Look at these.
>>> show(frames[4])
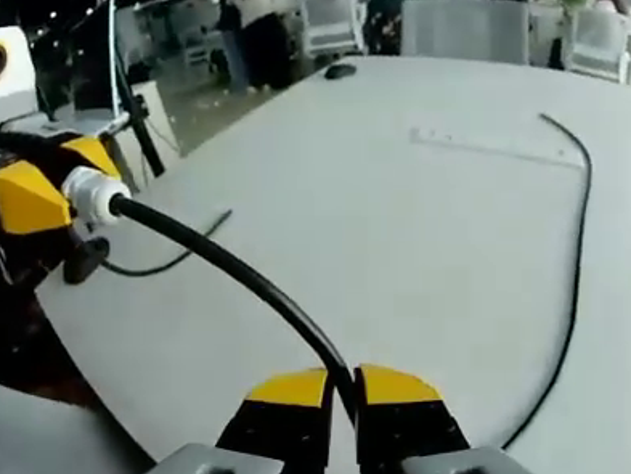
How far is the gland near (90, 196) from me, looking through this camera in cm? Around 11.4 cm
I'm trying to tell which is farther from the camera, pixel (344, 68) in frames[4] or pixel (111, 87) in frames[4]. Pixel (344, 68) in frames[4]
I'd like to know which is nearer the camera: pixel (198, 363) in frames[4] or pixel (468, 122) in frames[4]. Pixel (198, 363) in frames[4]
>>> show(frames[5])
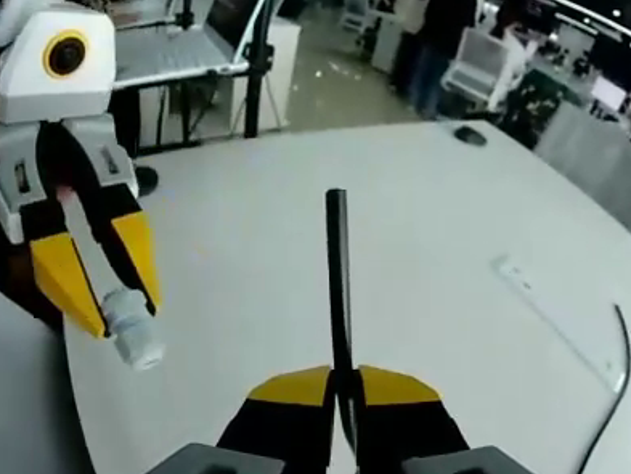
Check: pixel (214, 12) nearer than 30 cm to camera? No
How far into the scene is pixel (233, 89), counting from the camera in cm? Around 192.2 cm
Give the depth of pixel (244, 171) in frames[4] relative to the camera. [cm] Around 57.9 cm
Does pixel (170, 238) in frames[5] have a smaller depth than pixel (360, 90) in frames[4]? Yes
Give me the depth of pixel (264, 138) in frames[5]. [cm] Around 64.3 cm
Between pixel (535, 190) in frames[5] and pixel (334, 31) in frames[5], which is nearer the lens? Pixel (535, 190) in frames[5]
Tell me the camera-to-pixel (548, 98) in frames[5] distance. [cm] Around 197.8 cm
